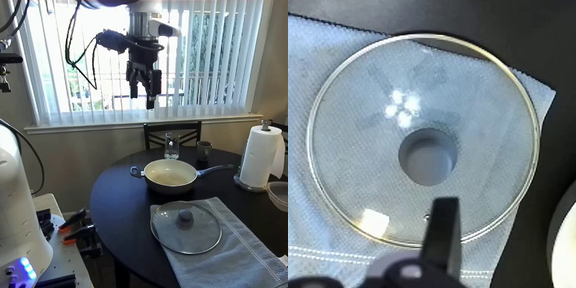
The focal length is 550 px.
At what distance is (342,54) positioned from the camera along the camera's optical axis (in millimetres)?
616

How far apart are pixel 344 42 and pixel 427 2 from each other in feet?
0.320

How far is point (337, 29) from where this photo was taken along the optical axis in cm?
60.9

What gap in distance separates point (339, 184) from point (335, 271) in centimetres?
11.9

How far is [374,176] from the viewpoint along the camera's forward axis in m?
0.664

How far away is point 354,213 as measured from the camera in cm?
67.9

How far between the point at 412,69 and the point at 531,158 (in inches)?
6.90

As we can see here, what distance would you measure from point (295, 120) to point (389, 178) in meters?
0.122

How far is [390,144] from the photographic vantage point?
65.1 cm

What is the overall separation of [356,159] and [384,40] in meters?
0.142

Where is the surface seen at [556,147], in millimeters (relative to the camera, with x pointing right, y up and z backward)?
(152, -4, -658)

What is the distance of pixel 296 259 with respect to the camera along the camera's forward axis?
69.8 cm

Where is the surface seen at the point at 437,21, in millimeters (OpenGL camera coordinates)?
(8, 132, -609)

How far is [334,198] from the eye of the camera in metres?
0.671

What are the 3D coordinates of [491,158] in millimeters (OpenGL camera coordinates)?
(72, -18, -658)

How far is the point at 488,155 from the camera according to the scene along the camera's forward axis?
65.6 centimetres

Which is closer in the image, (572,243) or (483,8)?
(483,8)

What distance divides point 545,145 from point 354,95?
0.228 meters

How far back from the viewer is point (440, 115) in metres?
0.640
